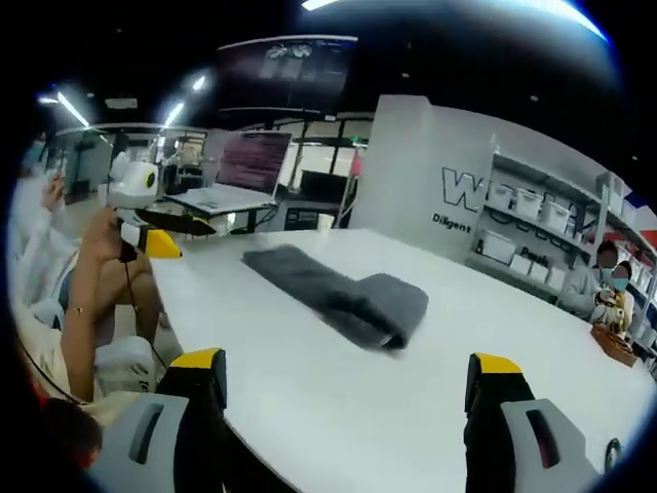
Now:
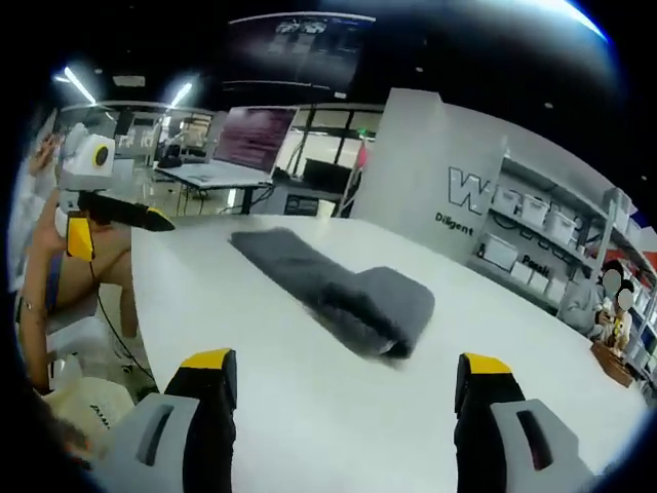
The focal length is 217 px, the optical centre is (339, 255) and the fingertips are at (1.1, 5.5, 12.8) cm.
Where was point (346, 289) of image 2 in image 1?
[349, 295]
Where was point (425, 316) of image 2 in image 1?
[420, 313]
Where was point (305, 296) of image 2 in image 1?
[313, 303]
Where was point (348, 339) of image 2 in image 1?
[352, 336]
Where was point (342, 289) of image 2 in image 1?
[345, 295]
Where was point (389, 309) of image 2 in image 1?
[387, 309]
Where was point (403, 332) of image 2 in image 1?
[400, 326]
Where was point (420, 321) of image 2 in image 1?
[415, 317]
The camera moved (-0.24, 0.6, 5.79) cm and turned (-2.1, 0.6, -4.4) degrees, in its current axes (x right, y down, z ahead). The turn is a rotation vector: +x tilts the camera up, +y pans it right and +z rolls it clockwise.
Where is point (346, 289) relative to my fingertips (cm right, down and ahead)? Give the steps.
Match in image 1: (349, 295)
Lens distortion: small
Corrected for the turn = (349, 295) rotated by (2.1, -0.6, 4.4) degrees = (344, 287)
Shift in x = 344 - 346 = -2 px, too small to triangulate
Depth by eye ≈ 28.6 cm
Right of the camera = (x - centre x) * depth / focal length = (346 - 339) * 28.6 / 217 = 0.9 cm
Down from the camera = (y - centre y) * depth / focal length = (289 - 255) * 28.6 / 217 = 4.5 cm
From the fingertips = (right, down, depth) - fingertips = (0.9, 4.5, 28.6) - (1.1, 5.5, 12.8) = (-0.2, -1.0, 15.8) cm
Is that point where the fingertips would close? no
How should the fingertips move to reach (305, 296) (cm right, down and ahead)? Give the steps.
Match in image 1: (313, 303)
Lens distortion: small
Corrected for the turn = (313, 303) rotated by (2.1, -0.6, 4.4) degrees = (308, 293)
Shift in x = 308 - 305 = 3 px, too small to triangulate
Depth by eye ≈ 33.3 cm
Right of the camera = (x - centre x) * depth / focal length = (305 - 339) * 33.3 / 217 = -5.2 cm
Down from the camera = (y - centre y) * depth / focal length = (296 - 255) * 33.3 / 217 = 6.3 cm
From the fingertips = (right, down, depth) - fingertips = (-5.2, 6.3, 33.3) - (1.1, 5.5, 12.8) = (-6.3, 0.8, 20.5) cm
Is that point where the fingertips would close? no
